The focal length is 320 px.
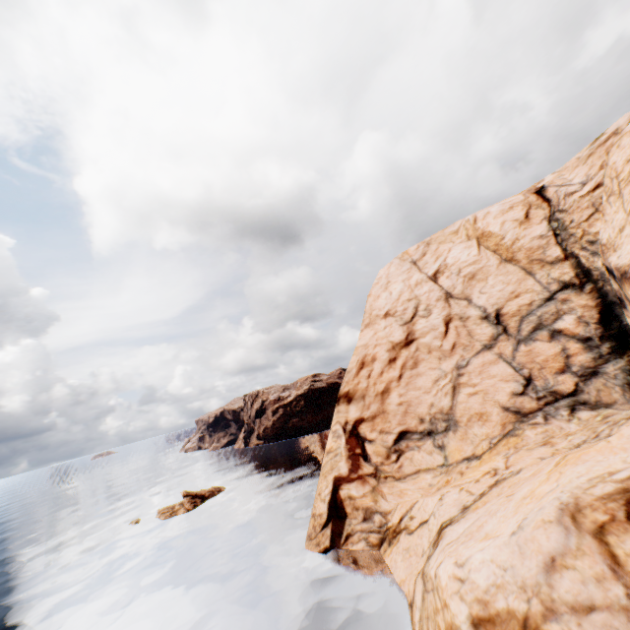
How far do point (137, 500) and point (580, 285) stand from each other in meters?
76.2

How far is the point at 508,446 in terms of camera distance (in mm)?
23812

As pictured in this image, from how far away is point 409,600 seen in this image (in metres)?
17.4

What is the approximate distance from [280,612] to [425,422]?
19551 mm

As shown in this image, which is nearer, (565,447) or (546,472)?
(546,472)

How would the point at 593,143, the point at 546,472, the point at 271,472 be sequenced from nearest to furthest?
the point at 546,472, the point at 593,143, the point at 271,472

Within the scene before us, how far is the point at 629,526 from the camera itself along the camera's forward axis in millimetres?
9688

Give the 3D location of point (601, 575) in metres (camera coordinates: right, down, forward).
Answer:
(8.27, 7.50, 9.08)

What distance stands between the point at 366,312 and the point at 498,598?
3467cm

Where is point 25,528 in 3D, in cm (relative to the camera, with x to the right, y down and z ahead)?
(-5746, 4224, 6244)

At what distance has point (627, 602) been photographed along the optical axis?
8.41m

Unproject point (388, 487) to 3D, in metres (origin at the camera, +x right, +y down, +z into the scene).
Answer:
(6.64, 15.65, 28.53)

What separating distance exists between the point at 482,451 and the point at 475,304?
557 inches

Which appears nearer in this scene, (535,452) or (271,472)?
(535,452)

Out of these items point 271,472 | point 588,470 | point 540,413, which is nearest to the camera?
point 588,470

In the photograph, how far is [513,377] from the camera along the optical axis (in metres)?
27.1

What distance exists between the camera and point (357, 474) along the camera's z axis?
29.4 m

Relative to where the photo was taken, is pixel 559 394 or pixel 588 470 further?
pixel 559 394

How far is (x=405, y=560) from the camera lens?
787 inches

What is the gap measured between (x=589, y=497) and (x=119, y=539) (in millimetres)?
50989

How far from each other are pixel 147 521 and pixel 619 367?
2273 inches

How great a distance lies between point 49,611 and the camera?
2703cm

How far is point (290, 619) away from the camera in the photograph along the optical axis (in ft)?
61.2
